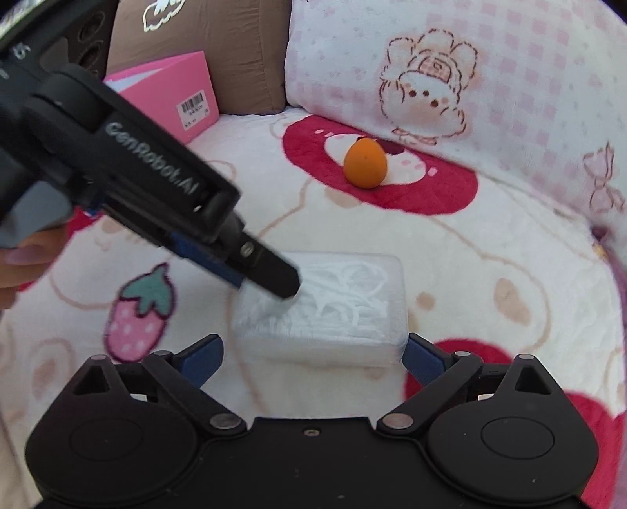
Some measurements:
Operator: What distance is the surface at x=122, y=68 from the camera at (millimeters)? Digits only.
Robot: 360
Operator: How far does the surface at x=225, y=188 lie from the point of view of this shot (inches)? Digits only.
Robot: 3.3
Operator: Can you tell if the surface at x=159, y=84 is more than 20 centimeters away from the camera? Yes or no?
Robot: Yes.
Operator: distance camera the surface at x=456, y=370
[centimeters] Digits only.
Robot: 7.9
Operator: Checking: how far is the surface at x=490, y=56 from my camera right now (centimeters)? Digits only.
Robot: 17.7
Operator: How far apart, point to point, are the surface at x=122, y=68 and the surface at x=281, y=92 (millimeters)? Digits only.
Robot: 340
